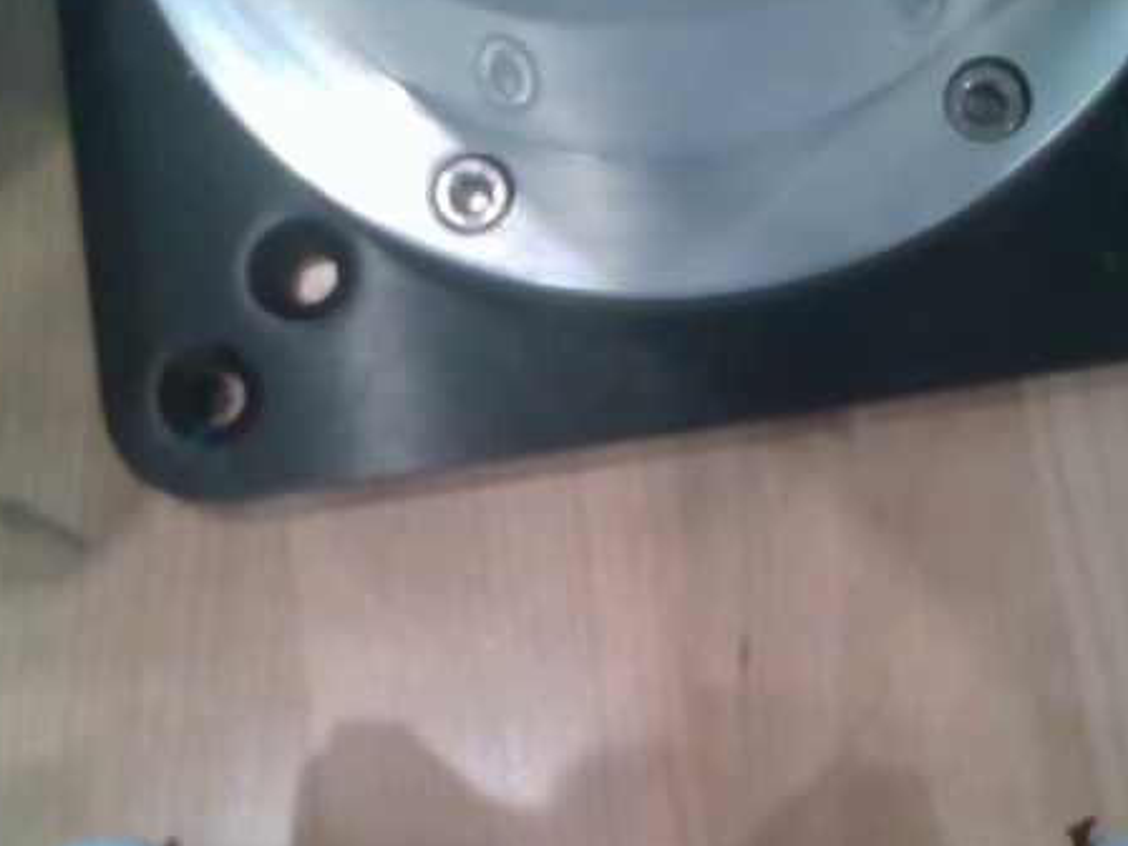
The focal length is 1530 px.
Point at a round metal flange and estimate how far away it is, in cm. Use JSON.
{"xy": [711, 51], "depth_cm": 10.9}
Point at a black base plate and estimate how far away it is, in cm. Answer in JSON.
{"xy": [1114, 253], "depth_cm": 16.1}
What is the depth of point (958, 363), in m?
0.163
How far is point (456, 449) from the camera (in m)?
0.170
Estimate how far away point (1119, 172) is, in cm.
15.3
